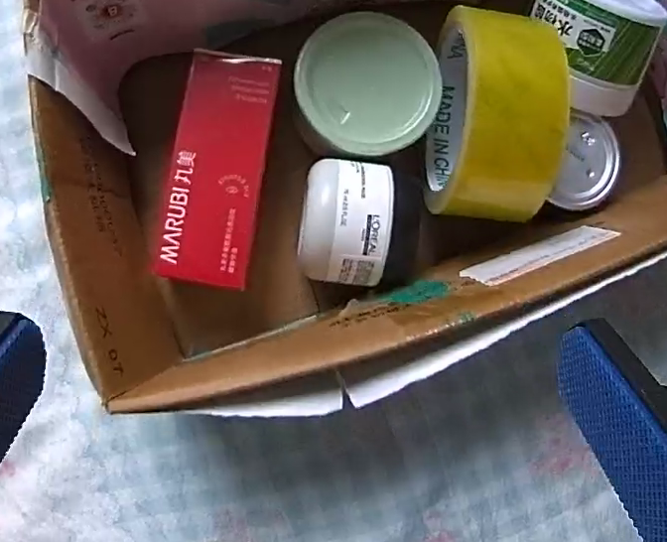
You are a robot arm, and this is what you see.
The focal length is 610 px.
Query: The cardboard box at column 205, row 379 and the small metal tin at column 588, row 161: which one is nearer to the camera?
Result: The cardboard box.
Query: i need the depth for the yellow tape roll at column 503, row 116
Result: ~22.1 centimeters.
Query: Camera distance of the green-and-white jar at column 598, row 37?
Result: ~24.3 centimeters.
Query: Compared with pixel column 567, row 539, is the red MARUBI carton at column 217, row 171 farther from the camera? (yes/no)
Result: No.
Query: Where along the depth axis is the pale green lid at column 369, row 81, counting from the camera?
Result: ~26.6 centimeters.
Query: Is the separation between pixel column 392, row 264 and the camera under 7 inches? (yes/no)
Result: No.
